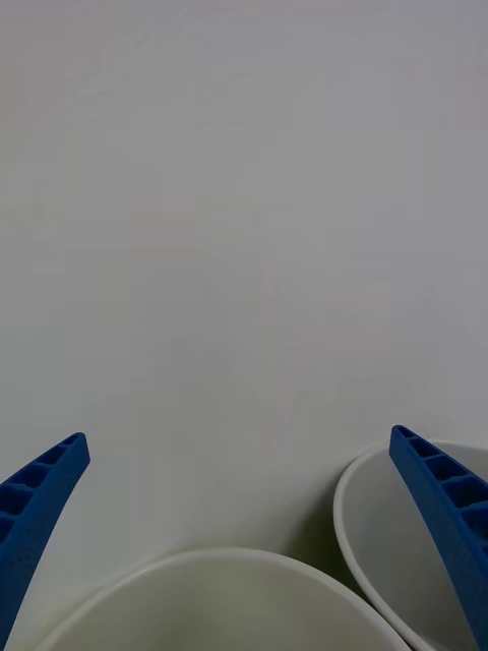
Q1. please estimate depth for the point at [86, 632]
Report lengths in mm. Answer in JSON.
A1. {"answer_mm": 213}

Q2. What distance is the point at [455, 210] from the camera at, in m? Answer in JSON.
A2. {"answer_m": 0.338}

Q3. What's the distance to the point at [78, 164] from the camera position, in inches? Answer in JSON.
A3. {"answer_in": 7.0}

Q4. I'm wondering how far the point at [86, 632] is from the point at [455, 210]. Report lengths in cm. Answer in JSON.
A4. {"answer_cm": 39.5}

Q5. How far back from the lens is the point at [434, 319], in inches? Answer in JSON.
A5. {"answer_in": 14.0}

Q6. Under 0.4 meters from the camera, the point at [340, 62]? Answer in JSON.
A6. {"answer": true}

